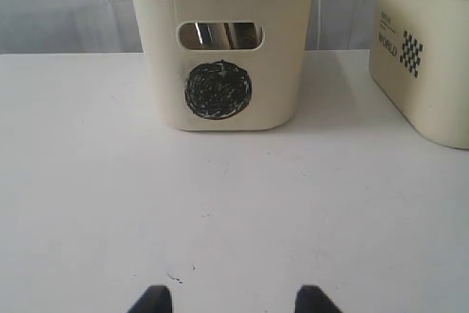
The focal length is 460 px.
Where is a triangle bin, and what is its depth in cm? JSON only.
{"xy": [456, 74], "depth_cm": 41.6}
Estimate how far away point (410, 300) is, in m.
0.315
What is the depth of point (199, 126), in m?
0.493
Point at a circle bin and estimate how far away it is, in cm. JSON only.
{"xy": [221, 60], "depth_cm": 43.9}
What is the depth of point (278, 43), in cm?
43.4
